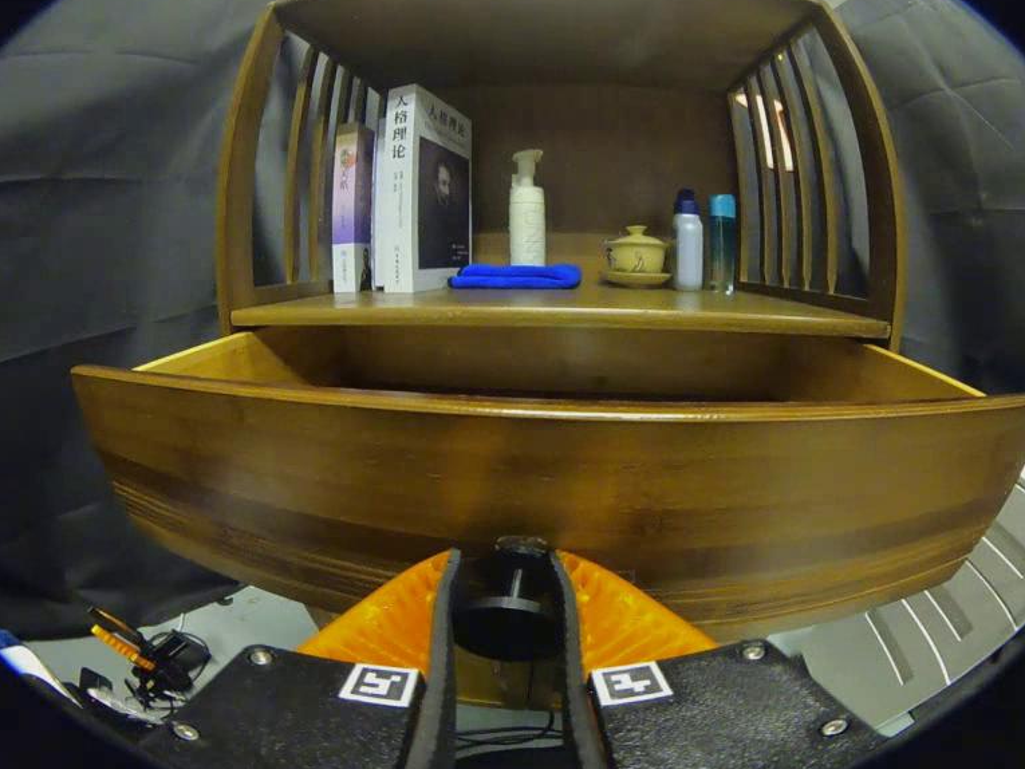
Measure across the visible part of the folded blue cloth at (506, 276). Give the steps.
Real size ≈ 14.0 cm
Opposite edges: (454, 276), (580, 276)
Size in pixels = 580 - 454 = 126 px
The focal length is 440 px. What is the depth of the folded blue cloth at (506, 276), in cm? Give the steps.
Depth = focal length × real size / size in pixels = 440 × 14.0 / 126 = 48.9 cm
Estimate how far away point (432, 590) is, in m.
0.112
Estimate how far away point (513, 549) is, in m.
0.137
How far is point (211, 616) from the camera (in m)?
0.848
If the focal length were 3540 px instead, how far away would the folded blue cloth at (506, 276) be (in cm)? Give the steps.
Depth = focal length × real size / size in pixels = 3540 × 14.0 / 126 = 393.3 cm
